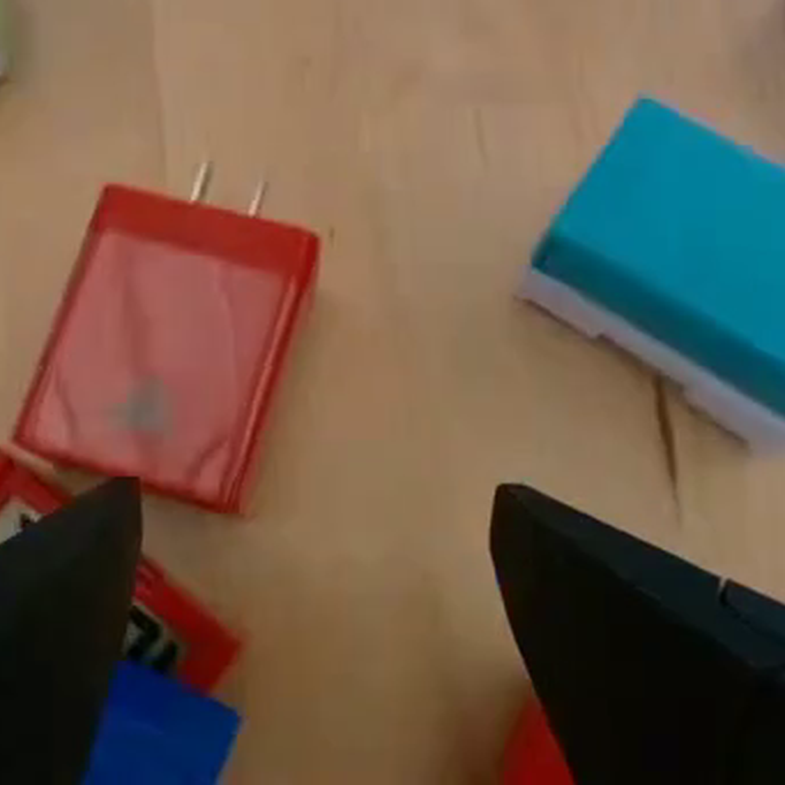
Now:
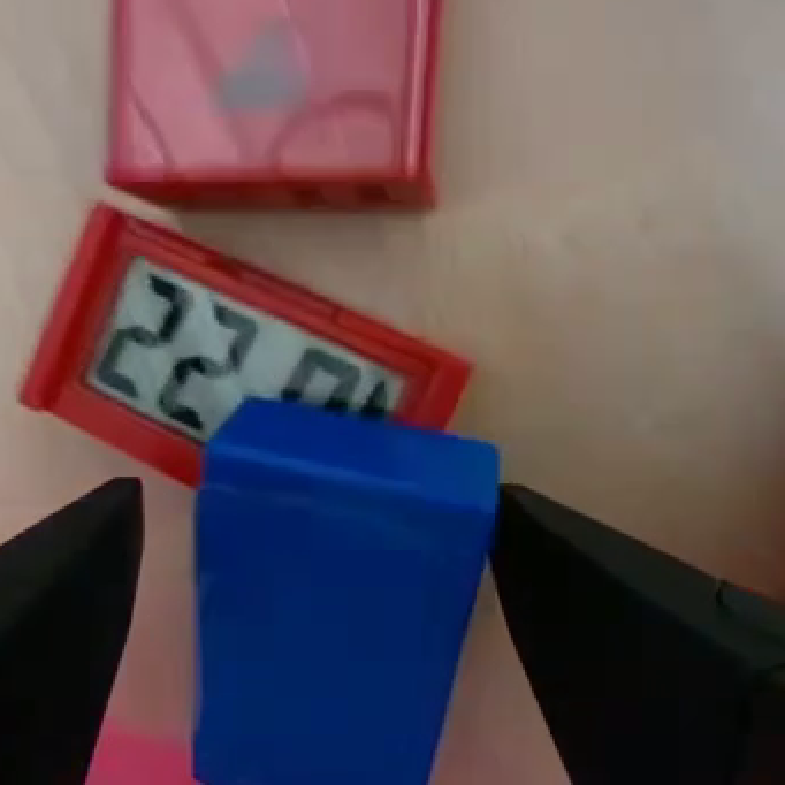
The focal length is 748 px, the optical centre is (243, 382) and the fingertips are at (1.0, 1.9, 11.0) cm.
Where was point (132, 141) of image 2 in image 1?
[40, 416]
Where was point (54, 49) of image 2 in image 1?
[2, 319]
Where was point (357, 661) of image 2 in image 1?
out of view
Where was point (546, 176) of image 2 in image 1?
[324, 516]
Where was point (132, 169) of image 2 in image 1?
[35, 437]
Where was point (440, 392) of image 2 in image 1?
[212, 660]
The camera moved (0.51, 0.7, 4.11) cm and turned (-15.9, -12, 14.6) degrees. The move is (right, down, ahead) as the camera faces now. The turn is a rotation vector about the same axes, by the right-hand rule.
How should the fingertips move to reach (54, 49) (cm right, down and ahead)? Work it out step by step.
Match in image 1: (2, 319)
Lens distortion: small
Without the rotation = (2, 319) rotated by (15.9, 12, -14.6) degrees = (123, 154)
Shift in y = 154 − 49 = 105 px
Pixels from centre = 154 − 382 = -228 px
Depth = (focal length × move down − pixels from centre × move ahead) ÷ shift = (748 × 0.7 − (-228) × 4.11) ÷ 105 = (523.6 − (-937.08)) ÷ 105 = 1460.68 ÷ 105 = 13.9 cm
Right of the camera = (x − centre x) × depth ÷ focal length = (54 − 243) × 13.9 ÷ 748 = -3.5 cm
Down from the camera = (y − centre y) × depth ÷ focal length = (49 − 382) × 13.9 ÷ 748 = -6.2 cm
Offset = (right, down, depth) − fingertips = (-3.5, -6.2, 13.9) − (1.0, 1.9, 11.0) = (-4.5, -8.1, 2.9) cm
Between the fingers? no
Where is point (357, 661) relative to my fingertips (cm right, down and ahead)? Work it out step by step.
Match in image 1: out of view, so can't triangulate
Depth by eye ≈ 9.7 cm
Right of the camera = (x − centre x) × depth ÷ focal length = (357 − 243) × 9.7 ÷ 748 = 1.5 cm
Down from the camera = (y − centre y) × depth ÷ focal length = (661 − 382) × 9.7 ÷ 748 = 3.6 cm
Offset = (right, down, depth) − fingertips = (1.5, 3.6, 9.7) − (1.0, 1.9, 11.0) = (0.5, 1.7, -1.3) cm
Between the fingers? maybe
